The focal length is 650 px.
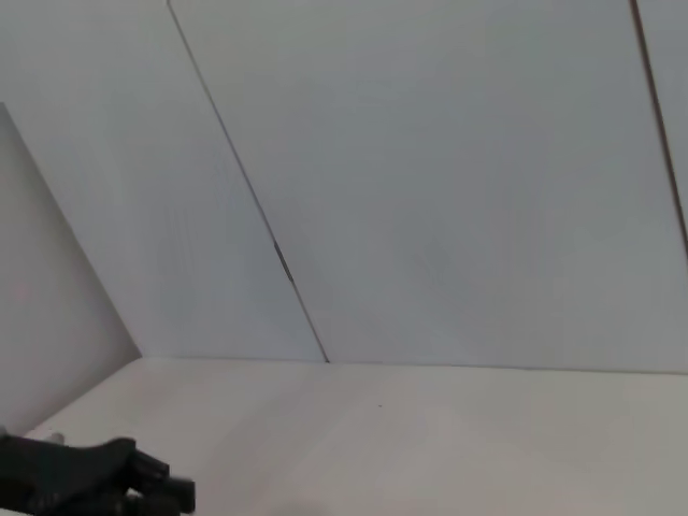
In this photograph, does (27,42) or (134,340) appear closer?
(27,42)

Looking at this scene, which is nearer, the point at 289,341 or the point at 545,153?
the point at 545,153

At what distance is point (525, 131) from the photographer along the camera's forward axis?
19.91 inches

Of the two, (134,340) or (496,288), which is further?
(134,340)

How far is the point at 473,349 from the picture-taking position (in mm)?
652

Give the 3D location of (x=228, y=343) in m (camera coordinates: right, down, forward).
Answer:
(-0.169, 0.115, 0.899)

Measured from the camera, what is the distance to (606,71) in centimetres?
45.2

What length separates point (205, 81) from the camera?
0.667 m

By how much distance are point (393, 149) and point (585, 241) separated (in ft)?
0.592

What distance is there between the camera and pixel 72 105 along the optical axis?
2.680 feet

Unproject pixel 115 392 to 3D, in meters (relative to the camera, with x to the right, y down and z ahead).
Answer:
(-0.343, 0.194, 0.955)

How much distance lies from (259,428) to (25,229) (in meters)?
0.498

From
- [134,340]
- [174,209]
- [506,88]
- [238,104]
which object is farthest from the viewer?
[134,340]

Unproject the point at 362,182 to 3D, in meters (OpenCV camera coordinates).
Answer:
(0.011, -0.074, 0.620)

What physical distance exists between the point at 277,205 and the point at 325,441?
251 mm

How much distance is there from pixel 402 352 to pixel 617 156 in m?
0.324

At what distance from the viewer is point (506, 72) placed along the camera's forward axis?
489mm

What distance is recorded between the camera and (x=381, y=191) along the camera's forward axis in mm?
613

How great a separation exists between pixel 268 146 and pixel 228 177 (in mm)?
83

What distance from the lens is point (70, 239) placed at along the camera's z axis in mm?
1003

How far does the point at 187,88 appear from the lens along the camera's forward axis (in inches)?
27.10

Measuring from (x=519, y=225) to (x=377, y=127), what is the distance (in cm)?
15.1

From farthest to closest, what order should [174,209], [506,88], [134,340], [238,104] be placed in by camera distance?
[134,340] → [174,209] → [238,104] → [506,88]
